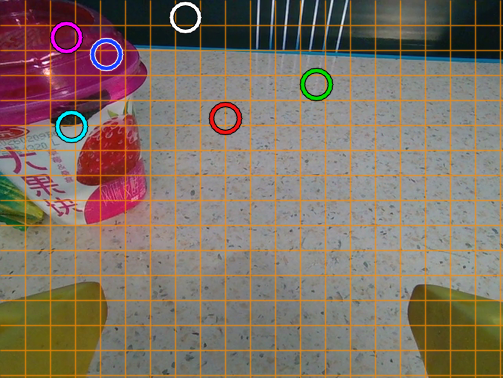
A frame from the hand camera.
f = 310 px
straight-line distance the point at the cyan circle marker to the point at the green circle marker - 266mm
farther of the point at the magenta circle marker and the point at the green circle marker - the point at the green circle marker
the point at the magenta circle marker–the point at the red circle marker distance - 162mm
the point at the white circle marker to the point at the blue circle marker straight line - 310mm
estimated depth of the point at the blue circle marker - 142mm
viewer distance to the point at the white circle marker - 404mm
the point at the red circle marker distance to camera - 290mm
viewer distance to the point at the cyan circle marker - 142mm
